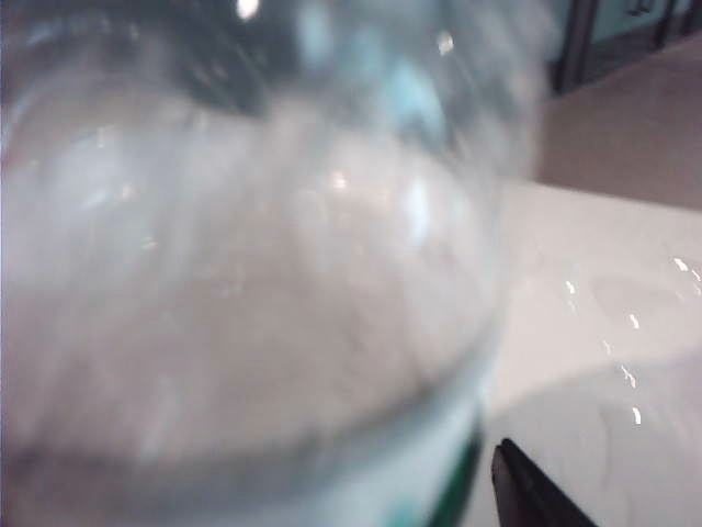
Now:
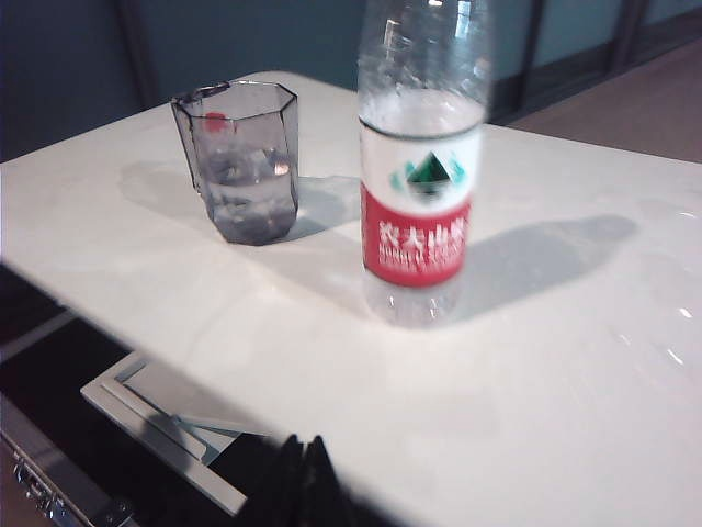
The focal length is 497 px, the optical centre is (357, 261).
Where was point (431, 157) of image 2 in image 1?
out of view
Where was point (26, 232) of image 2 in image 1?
out of view
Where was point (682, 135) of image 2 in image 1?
[636, 153]
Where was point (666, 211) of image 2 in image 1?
[631, 304]
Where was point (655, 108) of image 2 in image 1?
[607, 125]
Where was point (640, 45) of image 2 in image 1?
[589, 62]
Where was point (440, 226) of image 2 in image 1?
out of view
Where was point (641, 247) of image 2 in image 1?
[591, 388]
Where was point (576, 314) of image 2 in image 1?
out of view
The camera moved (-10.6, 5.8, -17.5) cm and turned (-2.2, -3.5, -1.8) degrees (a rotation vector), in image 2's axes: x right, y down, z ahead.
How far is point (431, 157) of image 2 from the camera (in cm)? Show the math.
Same point in image 1: out of view, so can't triangulate
Depth ~ 23.1 cm
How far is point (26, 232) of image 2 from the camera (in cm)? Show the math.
Same point in image 1: out of view, so can't triangulate
Depth ~ 40.6 cm
